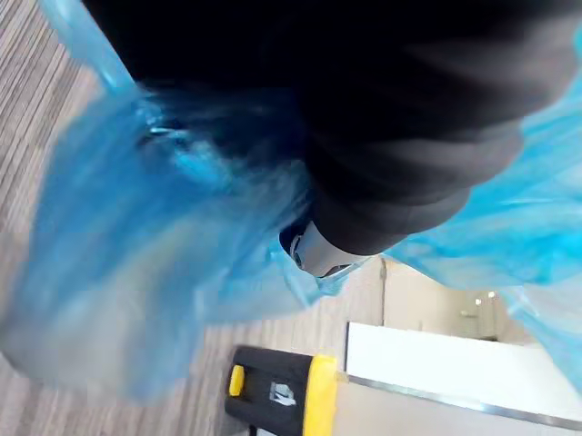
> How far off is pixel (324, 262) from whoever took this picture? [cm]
11.0cm
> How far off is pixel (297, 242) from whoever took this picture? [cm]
12.0cm
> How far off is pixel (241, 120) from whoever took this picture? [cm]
9.5cm
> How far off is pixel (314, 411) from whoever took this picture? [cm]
100.8cm
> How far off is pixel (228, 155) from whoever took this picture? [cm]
10.9cm
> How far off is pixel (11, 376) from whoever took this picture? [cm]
52.0cm
